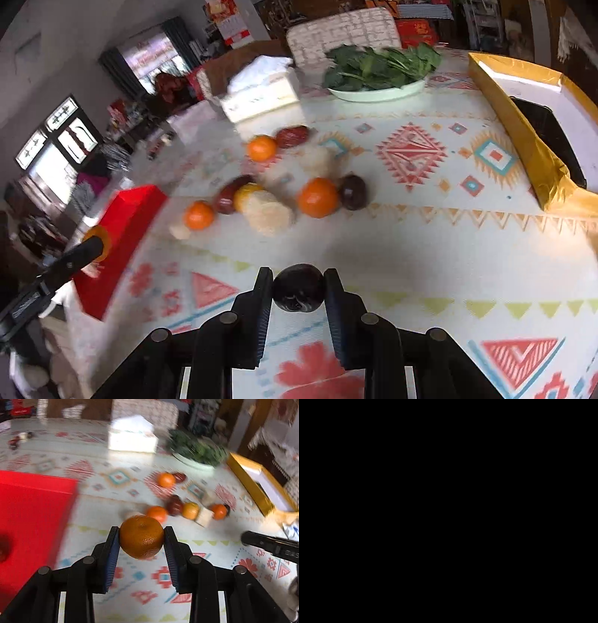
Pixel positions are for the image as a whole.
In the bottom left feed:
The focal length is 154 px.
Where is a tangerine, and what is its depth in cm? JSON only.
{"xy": [142, 542], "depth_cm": 10.2}
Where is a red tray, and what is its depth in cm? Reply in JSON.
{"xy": [18, 512], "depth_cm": 19.9}
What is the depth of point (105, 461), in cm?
37.8
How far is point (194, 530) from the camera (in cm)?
25.8
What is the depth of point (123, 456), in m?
0.41
